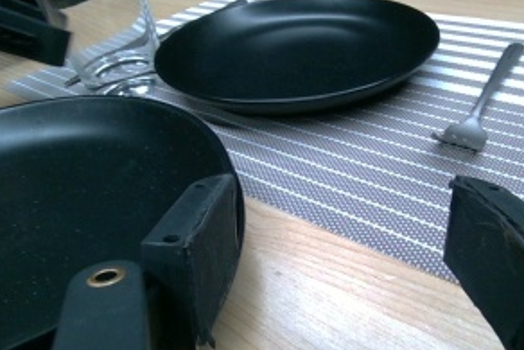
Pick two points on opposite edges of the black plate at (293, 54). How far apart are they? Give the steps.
Real span ≈ 19.4 cm
Opposite edges: (157, 54), (429, 54)
Span in the image = 429 - 157 = 272 px
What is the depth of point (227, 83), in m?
0.28
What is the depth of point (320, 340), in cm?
14.0
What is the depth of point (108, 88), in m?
0.30
